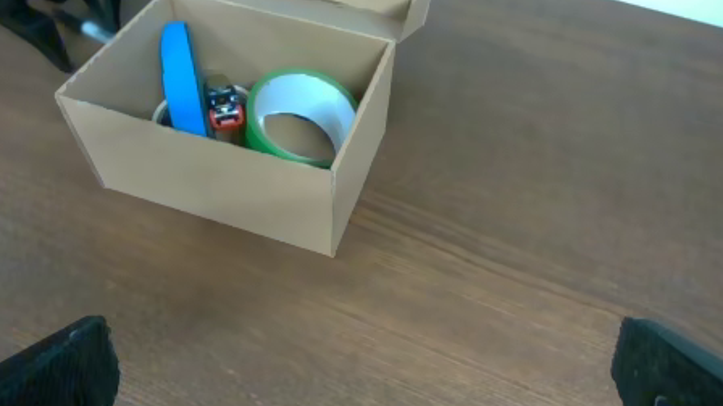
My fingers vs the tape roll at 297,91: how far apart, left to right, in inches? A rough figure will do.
Roughly 2in to the left.
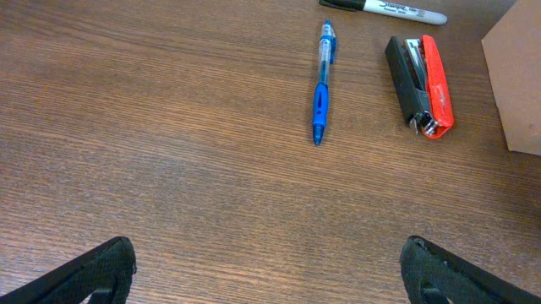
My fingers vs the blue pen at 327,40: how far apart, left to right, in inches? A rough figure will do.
Roughly 2in to the right.
